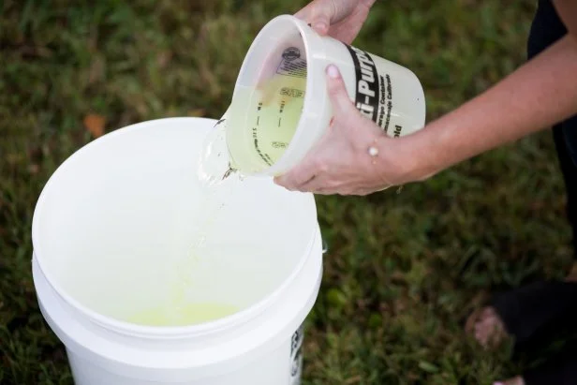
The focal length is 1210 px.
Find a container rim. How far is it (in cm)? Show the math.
Location: (141, 328)
Edges: (35, 207), (262, 311)
Size in pixels = sqrt((262 - 35)**2 + (311 - 207)**2) = 250 px
Real size ~ 26.0 cm
Depth = focal length * real size / size in pixels = 1210 * 26.0 / 250 = 125.8 cm
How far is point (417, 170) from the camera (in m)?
1.306
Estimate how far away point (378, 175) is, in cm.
131.4
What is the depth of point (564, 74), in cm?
123.9
